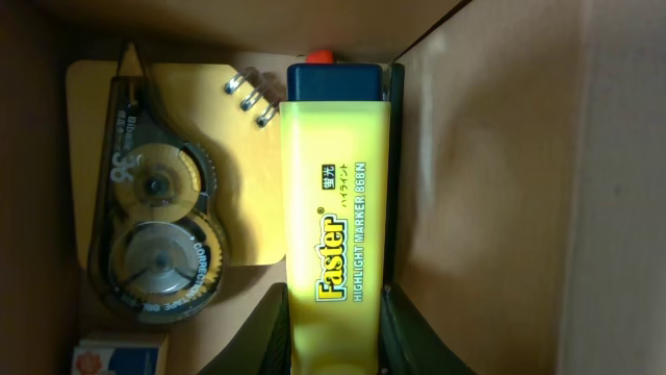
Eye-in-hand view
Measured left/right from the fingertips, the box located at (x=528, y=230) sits 4.0cm to the right.
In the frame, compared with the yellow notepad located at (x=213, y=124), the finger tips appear lower.
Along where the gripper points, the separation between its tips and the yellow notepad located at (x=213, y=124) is 5.5cm.
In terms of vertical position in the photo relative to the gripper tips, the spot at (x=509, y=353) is further down.
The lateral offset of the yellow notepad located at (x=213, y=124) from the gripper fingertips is 4.4cm to the left.
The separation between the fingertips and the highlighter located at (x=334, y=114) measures 5.5cm.
